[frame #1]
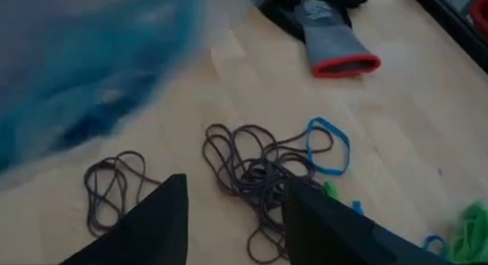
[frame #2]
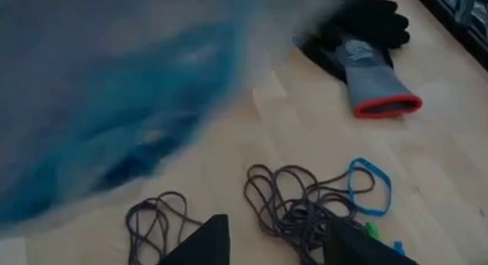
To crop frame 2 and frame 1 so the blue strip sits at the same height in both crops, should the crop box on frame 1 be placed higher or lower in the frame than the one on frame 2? higher
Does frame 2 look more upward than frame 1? yes
